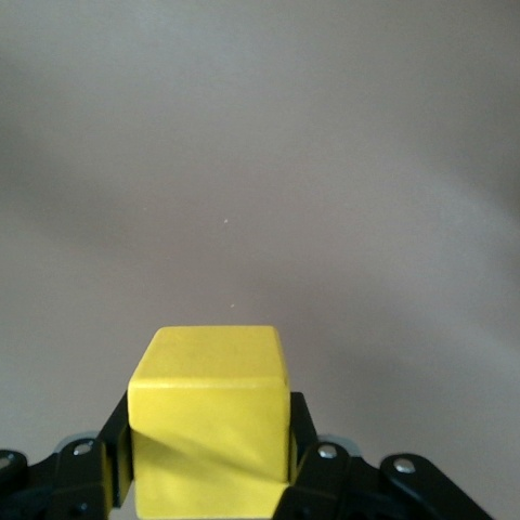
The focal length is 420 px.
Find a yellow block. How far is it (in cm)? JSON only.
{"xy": [207, 390], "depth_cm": 12.5}
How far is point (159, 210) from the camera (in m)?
0.403
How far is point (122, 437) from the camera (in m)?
0.133
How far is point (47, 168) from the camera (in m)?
0.400
